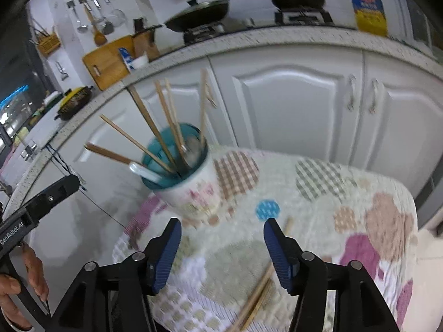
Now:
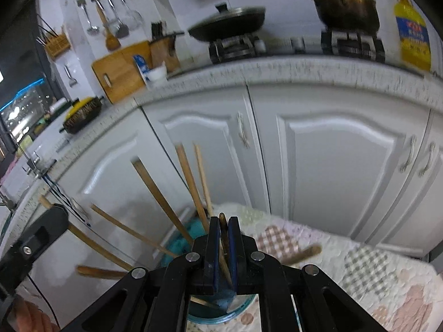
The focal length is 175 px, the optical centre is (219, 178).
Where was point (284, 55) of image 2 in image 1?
[238, 31]
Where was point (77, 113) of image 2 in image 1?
[71, 100]
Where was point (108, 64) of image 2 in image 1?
[97, 57]
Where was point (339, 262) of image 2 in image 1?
[291, 170]
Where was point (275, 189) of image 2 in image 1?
[243, 143]
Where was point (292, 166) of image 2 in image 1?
[253, 118]
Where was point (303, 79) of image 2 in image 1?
[246, 44]
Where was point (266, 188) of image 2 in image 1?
[236, 143]
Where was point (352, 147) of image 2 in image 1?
[298, 92]
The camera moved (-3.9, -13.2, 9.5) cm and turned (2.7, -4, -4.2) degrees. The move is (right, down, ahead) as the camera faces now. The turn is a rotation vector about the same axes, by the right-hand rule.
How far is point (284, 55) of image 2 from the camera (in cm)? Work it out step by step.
Same point in image 1: (238, 31)
Lens distortion: too large to triangulate
Depth by eye ≈ 29.3 cm
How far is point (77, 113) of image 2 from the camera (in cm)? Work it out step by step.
Same point in image 1: (71, 100)
Lens distortion: too large to triangulate
Depth by eye ≈ 57.9 cm
